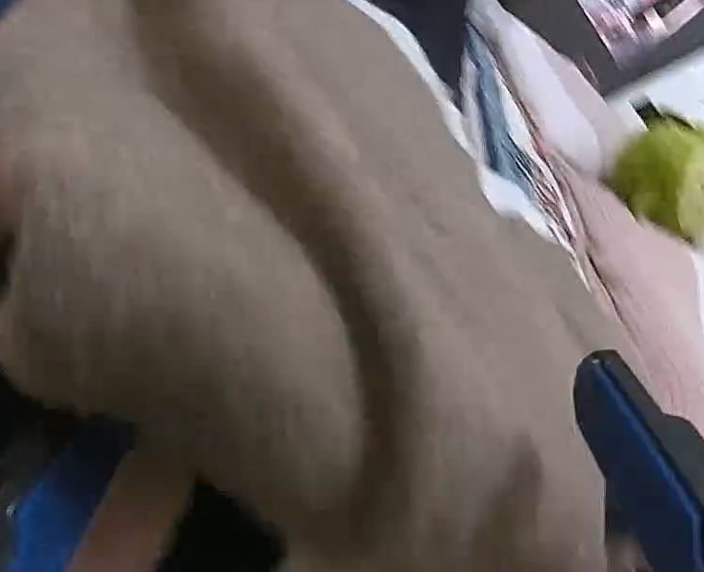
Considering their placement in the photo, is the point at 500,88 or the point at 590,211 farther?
the point at 500,88

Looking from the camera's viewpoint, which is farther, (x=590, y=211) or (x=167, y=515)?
(x=590, y=211)

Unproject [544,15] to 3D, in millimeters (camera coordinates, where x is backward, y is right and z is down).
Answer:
(-1437, 541, -738)

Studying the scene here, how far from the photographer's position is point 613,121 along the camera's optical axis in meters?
1.21

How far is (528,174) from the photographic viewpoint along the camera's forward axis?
0.77 m

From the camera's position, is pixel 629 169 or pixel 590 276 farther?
pixel 629 169

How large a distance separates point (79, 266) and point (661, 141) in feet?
3.18

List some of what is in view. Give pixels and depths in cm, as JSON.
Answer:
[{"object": "green plush toy", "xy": [672, 176], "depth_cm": 83.2}]

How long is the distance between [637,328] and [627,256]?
0.17 m

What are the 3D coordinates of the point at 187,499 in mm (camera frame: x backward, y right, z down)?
(-128, -38, 51)

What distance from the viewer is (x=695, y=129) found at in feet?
2.99

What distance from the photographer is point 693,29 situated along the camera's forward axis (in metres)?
1.39

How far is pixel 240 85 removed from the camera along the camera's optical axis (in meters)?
0.12

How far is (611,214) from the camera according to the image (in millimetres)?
795

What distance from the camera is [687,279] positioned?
2.666 ft

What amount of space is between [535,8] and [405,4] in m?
1.33

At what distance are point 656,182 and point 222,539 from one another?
35.56 inches

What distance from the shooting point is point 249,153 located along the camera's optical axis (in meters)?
0.12
